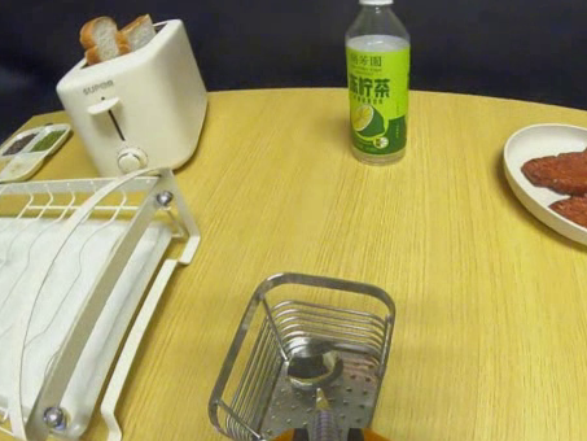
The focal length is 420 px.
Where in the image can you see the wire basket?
(257, 389)

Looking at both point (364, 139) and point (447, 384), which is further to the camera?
point (364, 139)

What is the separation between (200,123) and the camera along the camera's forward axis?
0.516 metres

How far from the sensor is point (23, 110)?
2.579ft

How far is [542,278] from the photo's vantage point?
293mm

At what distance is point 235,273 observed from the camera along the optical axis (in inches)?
13.61

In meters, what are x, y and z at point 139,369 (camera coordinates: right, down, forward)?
(-0.118, 0.123, 0.284)

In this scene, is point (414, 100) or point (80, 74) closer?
point (80, 74)

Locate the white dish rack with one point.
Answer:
(17, 296)

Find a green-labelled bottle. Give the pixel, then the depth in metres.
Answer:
(377, 77), 0.360 metres

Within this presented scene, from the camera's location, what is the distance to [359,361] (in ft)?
0.814

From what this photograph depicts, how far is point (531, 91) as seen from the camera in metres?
0.603

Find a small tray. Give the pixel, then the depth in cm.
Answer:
[17, 156], 57.8 cm

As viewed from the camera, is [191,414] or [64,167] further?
[64,167]

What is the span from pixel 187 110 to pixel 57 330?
303 mm

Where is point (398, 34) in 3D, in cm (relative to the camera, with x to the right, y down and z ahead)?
(8.9, -19.6, 34.2)

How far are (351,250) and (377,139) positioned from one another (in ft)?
0.461

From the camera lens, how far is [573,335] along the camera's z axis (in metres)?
0.249

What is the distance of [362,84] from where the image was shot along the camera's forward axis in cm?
37.3

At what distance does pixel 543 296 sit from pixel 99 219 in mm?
424

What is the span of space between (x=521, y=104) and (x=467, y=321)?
416 millimetres

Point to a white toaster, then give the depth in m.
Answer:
[134, 103], 0.391 m
